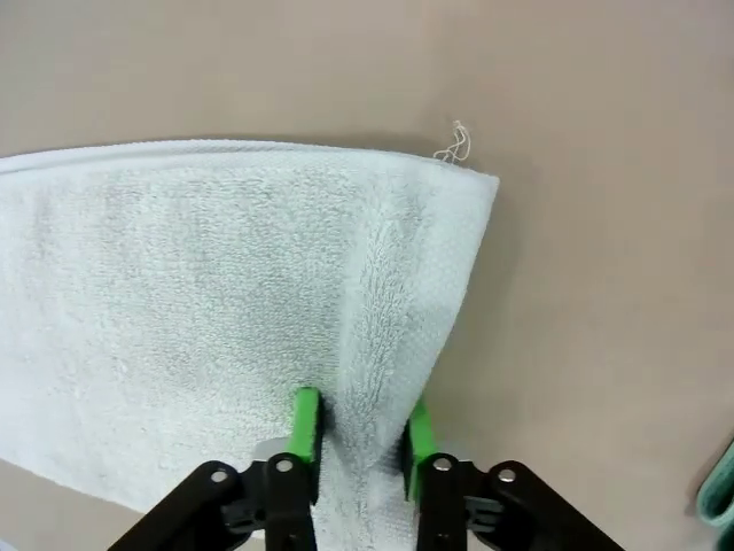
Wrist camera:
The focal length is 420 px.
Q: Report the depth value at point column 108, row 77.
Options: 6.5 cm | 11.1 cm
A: 11.1 cm
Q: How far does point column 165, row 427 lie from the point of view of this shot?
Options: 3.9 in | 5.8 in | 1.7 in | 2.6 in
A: 5.8 in
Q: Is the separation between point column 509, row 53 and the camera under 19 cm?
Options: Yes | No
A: Yes
